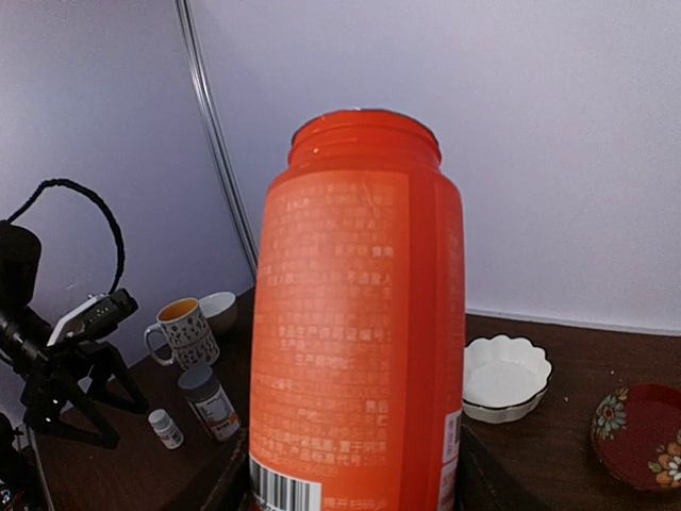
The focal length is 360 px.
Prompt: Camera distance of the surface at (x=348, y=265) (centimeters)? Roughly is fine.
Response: 7 centimeters.

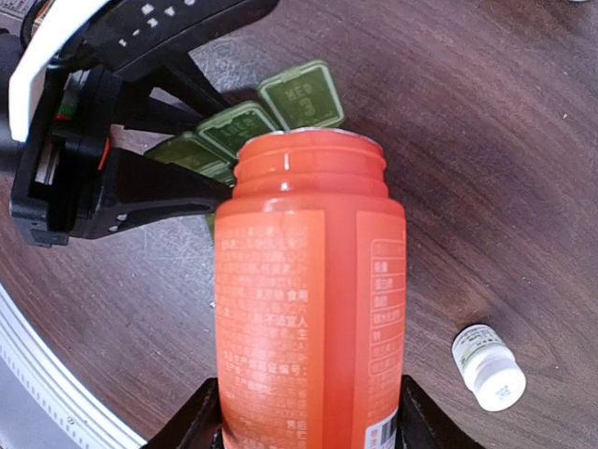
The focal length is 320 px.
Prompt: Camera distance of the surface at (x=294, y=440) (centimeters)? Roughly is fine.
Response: 6 centimeters.

